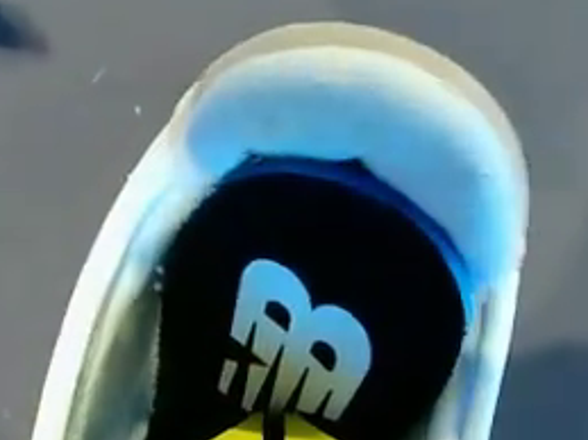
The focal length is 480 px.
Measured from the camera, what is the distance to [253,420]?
0.098 meters

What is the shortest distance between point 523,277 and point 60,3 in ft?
0.710

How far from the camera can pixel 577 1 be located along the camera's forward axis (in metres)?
0.179

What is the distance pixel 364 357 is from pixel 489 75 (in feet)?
0.450

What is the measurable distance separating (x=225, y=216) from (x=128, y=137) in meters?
0.106

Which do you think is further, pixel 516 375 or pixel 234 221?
pixel 516 375

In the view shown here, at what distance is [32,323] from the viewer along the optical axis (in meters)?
0.159

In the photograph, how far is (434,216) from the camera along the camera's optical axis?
0.062 m

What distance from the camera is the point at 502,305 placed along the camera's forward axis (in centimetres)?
7.1

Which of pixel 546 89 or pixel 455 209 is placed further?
pixel 546 89

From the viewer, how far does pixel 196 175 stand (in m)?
0.071

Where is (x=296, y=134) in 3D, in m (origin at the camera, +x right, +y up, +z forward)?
(0.000, 0.011, 0.059)

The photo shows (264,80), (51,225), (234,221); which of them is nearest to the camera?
(264,80)

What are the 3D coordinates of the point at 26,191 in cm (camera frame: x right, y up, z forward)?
(-10.2, 1.2, 16.2)

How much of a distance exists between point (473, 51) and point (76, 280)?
176mm

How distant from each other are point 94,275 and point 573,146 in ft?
0.602

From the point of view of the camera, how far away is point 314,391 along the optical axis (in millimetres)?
96

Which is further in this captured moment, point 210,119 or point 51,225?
point 51,225

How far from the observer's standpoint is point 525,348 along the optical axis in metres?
0.167

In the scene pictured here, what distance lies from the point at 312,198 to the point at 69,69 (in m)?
0.144

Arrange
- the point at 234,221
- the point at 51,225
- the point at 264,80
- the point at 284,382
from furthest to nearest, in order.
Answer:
the point at 51,225 → the point at 284,382 → the point at 234,221 → the point at 264,80

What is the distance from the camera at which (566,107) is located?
175 mm

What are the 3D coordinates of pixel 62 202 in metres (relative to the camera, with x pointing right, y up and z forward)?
(-0.085, 0.007, 0.162)
